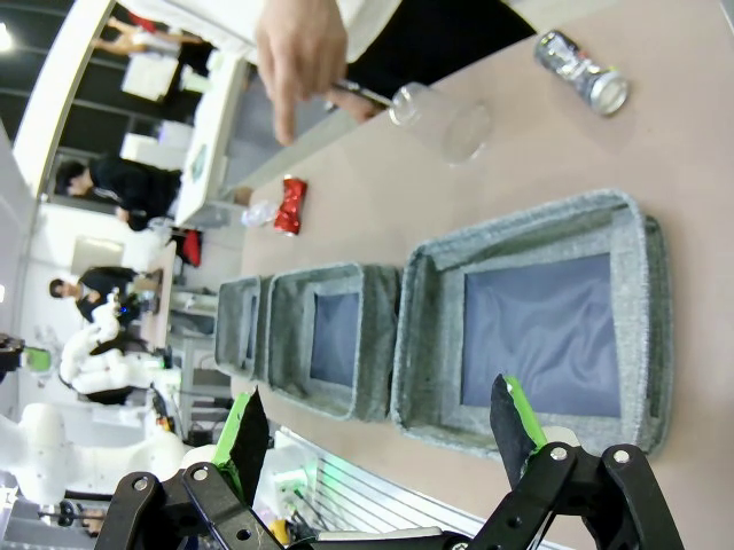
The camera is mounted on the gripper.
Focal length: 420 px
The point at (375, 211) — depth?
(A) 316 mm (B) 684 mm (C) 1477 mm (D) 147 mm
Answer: (B)
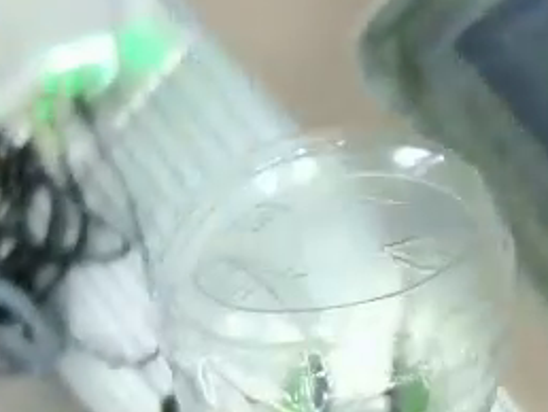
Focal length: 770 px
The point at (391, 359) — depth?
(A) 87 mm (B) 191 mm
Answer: (A)
